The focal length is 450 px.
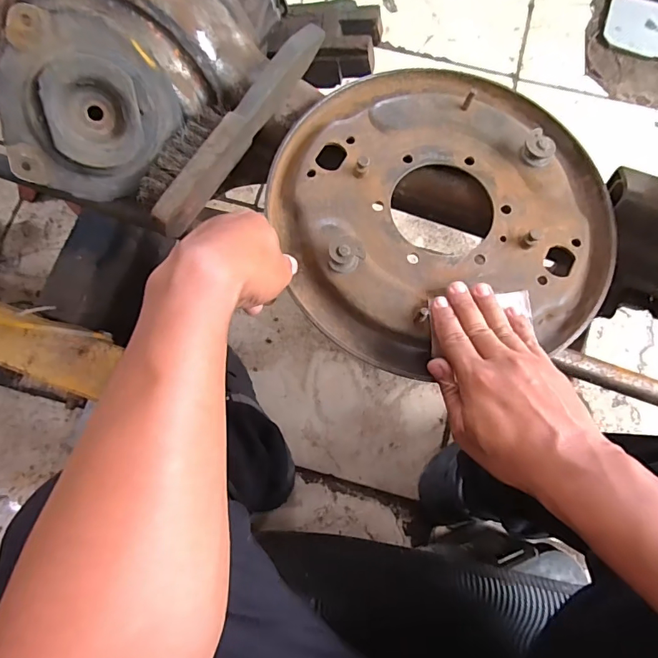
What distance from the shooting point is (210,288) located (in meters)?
0.247

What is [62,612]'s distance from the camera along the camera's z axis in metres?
0.164

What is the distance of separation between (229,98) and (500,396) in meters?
0.355

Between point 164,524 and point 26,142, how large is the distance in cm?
33.4

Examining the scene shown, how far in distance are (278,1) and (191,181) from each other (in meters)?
0.388

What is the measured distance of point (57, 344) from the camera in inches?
22.22

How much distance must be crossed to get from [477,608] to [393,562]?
0.293 feet

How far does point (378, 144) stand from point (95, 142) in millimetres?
243

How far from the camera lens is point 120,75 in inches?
13.83

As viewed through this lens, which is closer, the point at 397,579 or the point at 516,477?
the point at 516,477

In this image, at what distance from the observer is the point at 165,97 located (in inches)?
15.20

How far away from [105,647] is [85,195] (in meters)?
0.347

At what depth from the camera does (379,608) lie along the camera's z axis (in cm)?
44.9

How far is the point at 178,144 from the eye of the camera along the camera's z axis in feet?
1.277

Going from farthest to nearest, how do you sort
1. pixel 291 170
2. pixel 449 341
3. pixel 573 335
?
pixel 291 170 > pixel 573 335 > pixel 449 341

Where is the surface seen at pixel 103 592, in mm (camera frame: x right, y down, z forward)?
(-86, 100, 171)

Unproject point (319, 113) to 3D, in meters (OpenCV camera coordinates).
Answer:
(-0.009, -0.205, 0.428)

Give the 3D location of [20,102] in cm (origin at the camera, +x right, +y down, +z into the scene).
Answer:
(-23.8, -17.5, 34.7)

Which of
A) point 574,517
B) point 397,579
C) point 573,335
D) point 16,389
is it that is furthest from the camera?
point 16,389

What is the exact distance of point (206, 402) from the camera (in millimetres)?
231

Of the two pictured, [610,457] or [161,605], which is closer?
[161,605]

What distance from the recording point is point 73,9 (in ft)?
1.241

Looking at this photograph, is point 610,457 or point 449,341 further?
point 449,341
